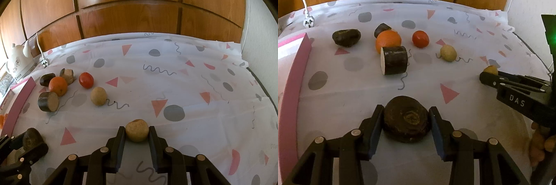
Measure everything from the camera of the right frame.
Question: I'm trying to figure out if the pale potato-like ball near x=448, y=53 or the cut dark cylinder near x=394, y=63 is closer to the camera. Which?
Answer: the cut dark cylinder

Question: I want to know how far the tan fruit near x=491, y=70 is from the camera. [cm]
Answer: 16.4 cm

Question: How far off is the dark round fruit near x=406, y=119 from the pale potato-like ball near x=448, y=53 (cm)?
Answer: 13.0 cm

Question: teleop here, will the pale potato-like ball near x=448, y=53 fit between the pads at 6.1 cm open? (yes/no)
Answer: yes

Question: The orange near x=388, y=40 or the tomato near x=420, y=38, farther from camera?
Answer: the tomato

